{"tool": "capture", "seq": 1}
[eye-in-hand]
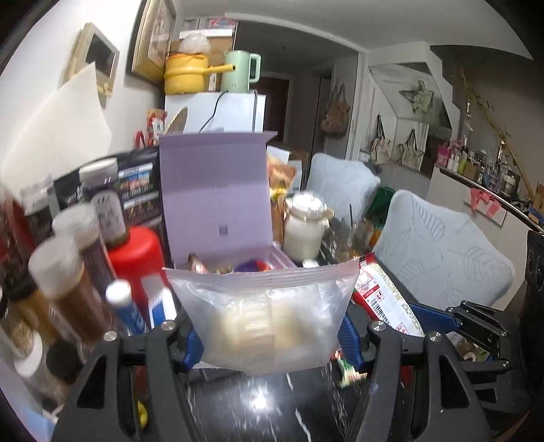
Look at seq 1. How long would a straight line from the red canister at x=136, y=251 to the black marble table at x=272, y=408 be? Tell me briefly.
The distance is about 0.286 m.
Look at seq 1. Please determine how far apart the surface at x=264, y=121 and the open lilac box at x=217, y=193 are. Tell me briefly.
About 3.717 m.
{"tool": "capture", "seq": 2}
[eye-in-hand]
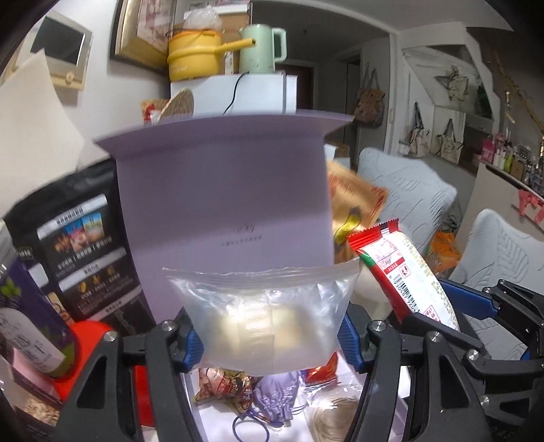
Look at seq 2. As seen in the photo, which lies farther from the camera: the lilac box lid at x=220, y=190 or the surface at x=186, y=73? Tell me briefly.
The more distant is the surface at x=186, y=73.
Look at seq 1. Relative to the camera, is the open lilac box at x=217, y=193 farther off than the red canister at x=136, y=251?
Yes
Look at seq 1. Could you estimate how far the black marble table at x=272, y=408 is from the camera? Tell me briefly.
That's 0.208 m.
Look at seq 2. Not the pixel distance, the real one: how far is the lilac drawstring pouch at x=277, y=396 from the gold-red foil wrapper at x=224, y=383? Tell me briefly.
About 0.062 m, straight-line.
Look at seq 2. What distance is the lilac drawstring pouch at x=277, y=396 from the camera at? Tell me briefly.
About 0.181 m from the camera.
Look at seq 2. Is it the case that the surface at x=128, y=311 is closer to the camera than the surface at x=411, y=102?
Yes
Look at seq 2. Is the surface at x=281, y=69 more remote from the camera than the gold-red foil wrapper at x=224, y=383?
Yes
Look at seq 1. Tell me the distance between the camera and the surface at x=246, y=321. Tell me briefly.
I'd estimate 0.080 m.
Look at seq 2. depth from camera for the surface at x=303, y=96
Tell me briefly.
About 3.086 m from the camera.
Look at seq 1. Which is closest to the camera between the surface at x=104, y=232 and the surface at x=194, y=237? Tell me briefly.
The closer one is the surface at x=104, y=232.
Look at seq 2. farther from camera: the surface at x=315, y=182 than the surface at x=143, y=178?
Yes
